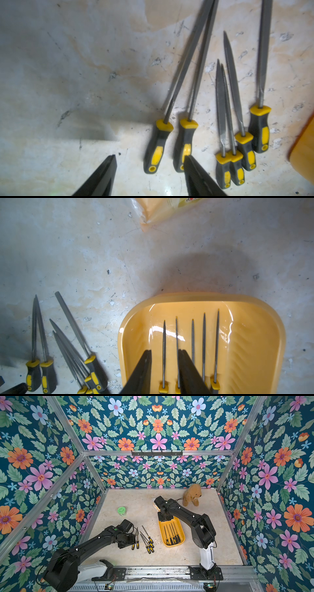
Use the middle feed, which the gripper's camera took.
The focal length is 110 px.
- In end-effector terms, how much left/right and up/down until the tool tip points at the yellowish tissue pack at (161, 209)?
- left by 0.1 centimetres, up by 11.0 centimetres
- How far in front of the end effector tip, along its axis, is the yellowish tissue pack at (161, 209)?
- approx. 7.4 centimetres
